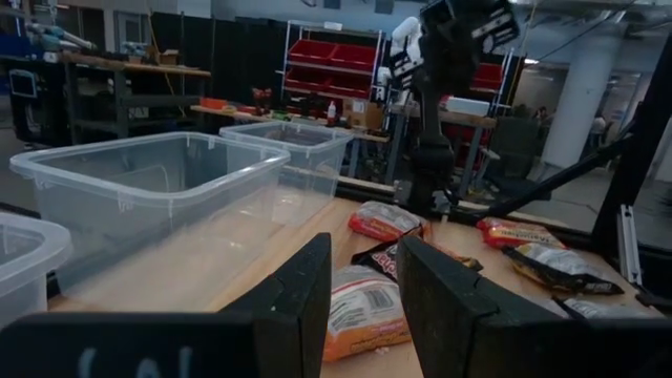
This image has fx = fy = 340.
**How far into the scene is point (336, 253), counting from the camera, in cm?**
Point (336, 253) sits about 52 centimetres away.

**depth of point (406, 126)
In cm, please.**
About 289 centimetres from the camera.

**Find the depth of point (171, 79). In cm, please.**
Approximately 365 centimetres.

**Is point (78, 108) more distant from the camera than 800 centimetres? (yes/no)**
No

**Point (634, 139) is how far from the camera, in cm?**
Looks like 61 centimetres.

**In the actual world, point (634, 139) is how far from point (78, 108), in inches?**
I'd say 162 inches.

